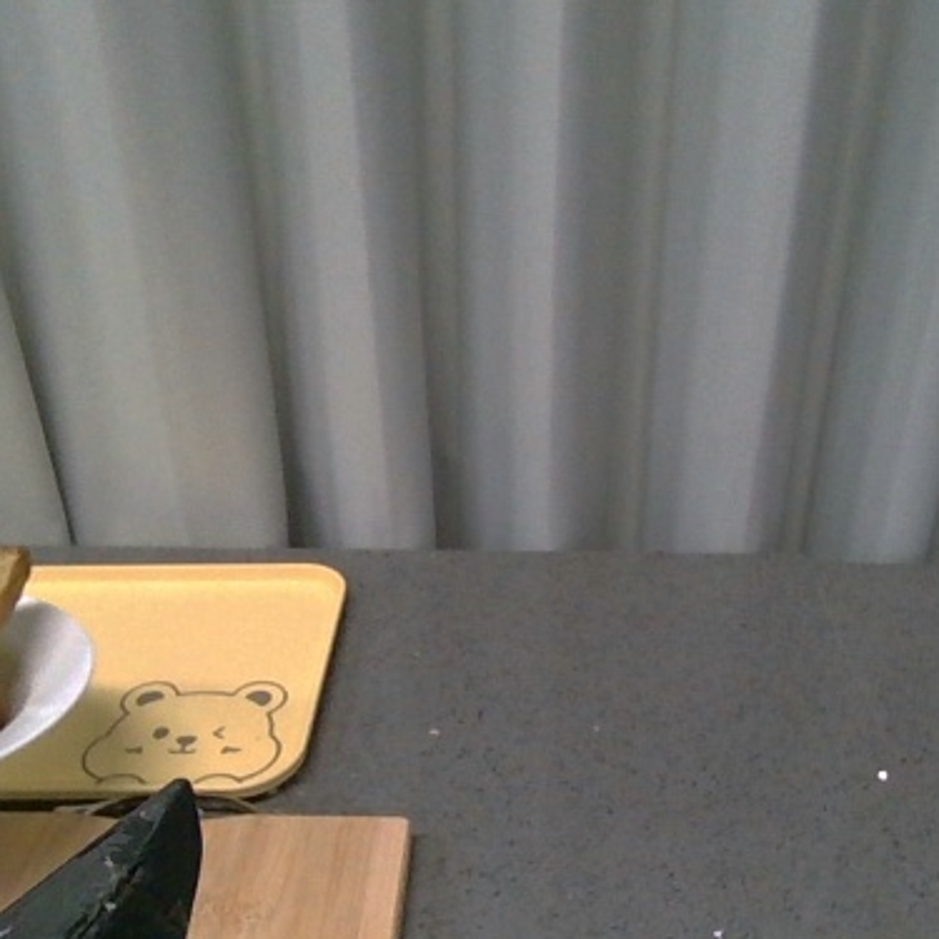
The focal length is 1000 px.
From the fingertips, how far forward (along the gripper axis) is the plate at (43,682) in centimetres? 28.3
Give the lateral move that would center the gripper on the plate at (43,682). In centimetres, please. left: 21.4
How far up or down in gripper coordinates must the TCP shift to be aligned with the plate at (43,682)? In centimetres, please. down: 18.9
